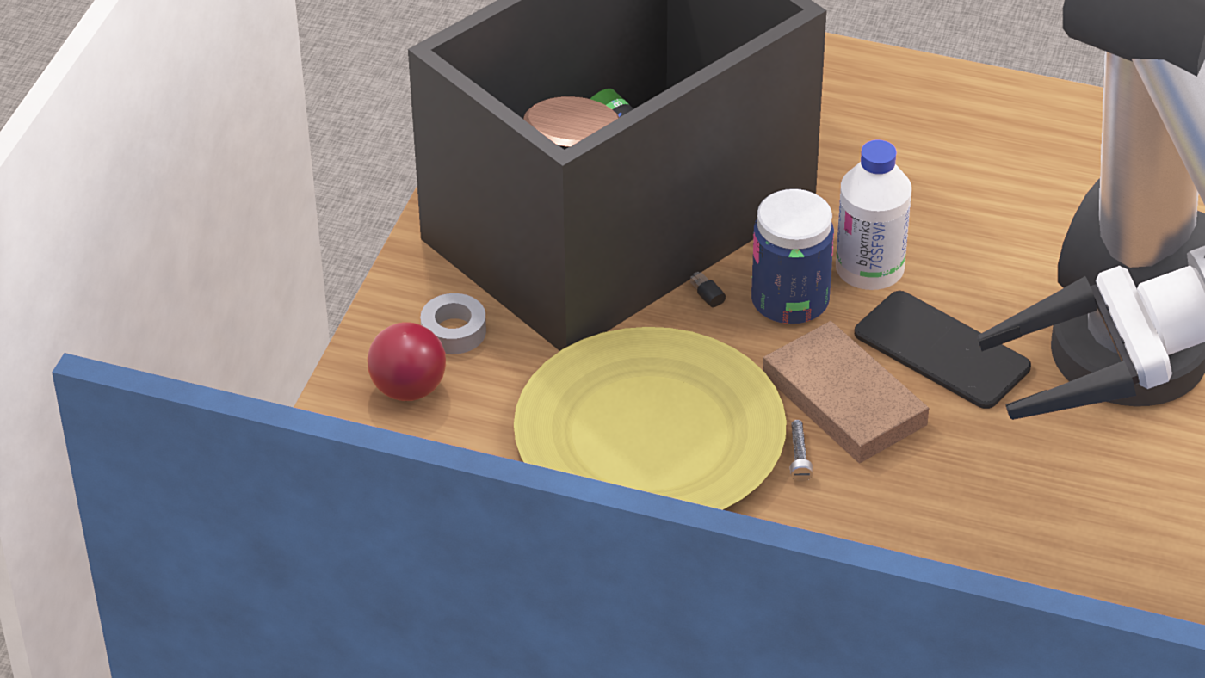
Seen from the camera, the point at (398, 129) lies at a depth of three hundred ninety-four centimetres.
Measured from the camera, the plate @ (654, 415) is two hundred fifty-two centimetres away.
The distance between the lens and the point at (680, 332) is two hundred fifty-seven centimetres.
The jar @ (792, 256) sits two hundred fifty-four centimetres from the camera.
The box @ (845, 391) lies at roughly two hundred fifty-one centimetres from the camera.
